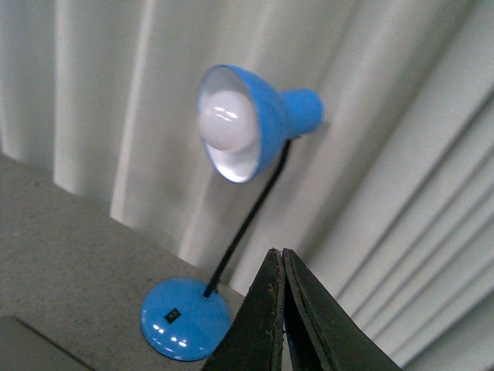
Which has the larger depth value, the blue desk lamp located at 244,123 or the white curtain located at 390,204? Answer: When the blue desk lamp located at 244,123 and the white curtain located at 390,204 are compared by camera distance, the farther is the white curtain.
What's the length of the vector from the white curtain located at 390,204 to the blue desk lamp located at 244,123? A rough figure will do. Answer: The Euclidean distance from the white curtain located at 390,204 to the blue desk lamp located at 244,123 measures 227 millimeters.
